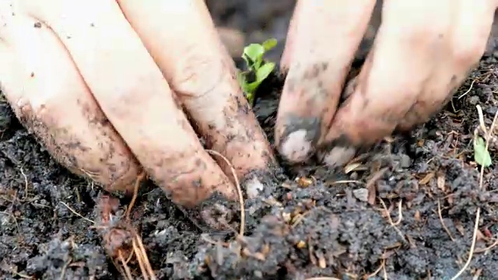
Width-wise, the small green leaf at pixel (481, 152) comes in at 0.005 m.
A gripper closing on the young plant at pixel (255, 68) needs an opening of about 0.013 m.
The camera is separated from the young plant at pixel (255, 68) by 0.363 m.
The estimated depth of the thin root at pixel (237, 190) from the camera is 0.313 m.
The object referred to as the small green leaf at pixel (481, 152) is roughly 0.011 m long.
